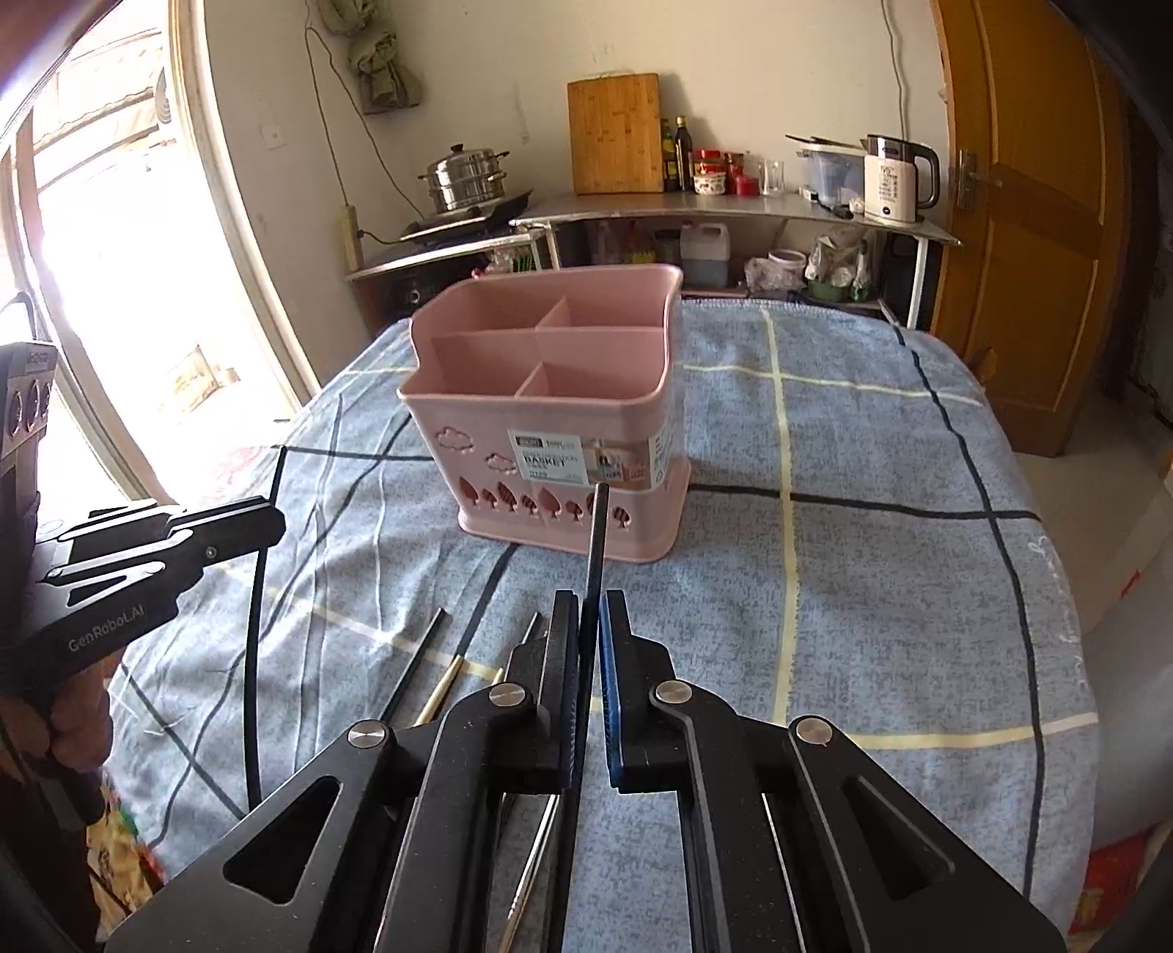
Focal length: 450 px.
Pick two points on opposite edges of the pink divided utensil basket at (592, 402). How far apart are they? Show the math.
True span ≈ 16.8 cm
Edge pixels: (538, 273), (549, 546)
Span in pixels = √((549 − 538)² + (546 − 273)²) = 273 px
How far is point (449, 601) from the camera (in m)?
0.257
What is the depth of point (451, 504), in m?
0.319
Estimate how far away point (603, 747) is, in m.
0.184
